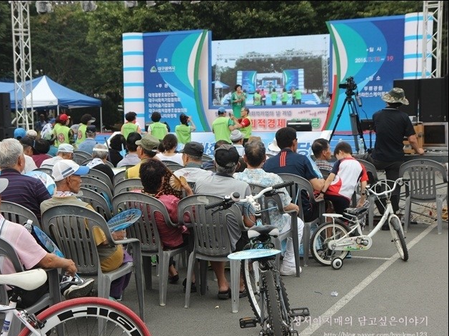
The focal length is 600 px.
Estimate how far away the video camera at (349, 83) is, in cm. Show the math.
Endpoints: (338, 85), (357, 85)
Actual size ≈ 34.2 cm
Size in pixels = 357 - 338 = 19 px
Depth = focal length * actual size / size in pixels = 600 * 34.2 / 19 = 1080.0 cm
